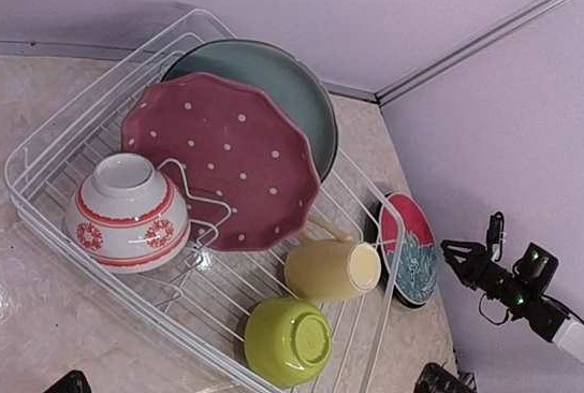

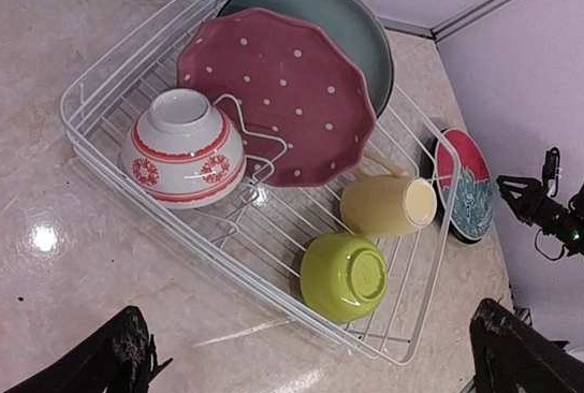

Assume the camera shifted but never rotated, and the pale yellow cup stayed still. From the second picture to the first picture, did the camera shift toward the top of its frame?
yes

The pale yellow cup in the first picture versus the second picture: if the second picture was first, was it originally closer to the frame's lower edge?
no

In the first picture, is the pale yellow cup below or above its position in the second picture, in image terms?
below

